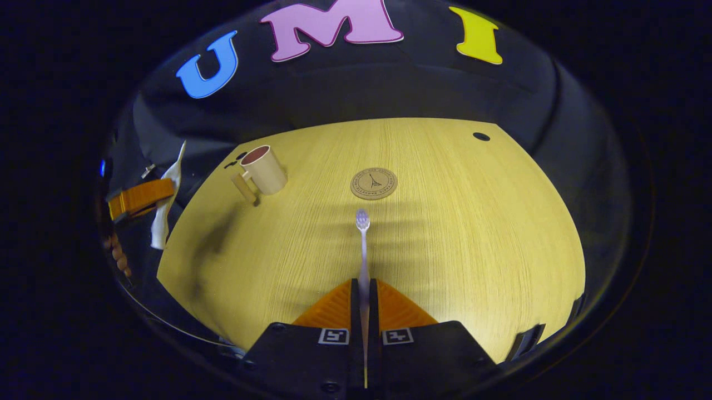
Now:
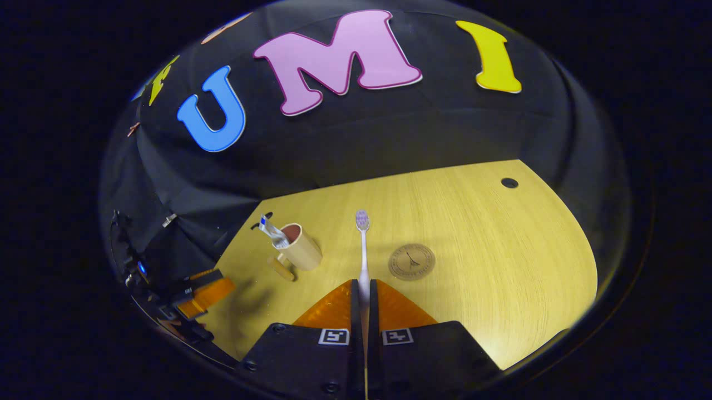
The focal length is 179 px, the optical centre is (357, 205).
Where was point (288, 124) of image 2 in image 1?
[274, 69]
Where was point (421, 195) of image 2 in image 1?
[391, 135]
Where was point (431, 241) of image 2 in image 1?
[395, 167]
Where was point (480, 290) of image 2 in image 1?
[444, 214]
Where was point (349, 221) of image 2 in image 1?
[317, 153]
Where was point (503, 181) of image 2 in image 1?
[475, 134]
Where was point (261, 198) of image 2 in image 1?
[238, 142]
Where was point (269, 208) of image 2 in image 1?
[244, 149]
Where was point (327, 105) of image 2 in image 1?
[313, 53]
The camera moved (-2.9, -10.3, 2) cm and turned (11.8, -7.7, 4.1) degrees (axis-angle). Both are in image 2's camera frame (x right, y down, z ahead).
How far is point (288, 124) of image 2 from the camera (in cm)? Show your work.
In image 1: (274, 69)
Lens distortion: too large to triangulate
Estimated depth ≈ 43.0 cm
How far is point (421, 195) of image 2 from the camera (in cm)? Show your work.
In image 1: (391, 135)
Lens distortion: too large to triangulate
Estimated depth ≈ 45.4 cm
